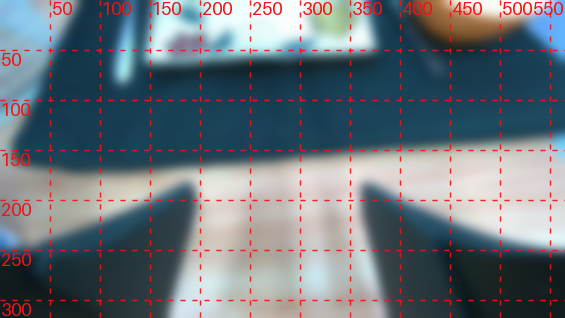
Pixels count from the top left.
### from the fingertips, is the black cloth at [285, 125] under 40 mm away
nope

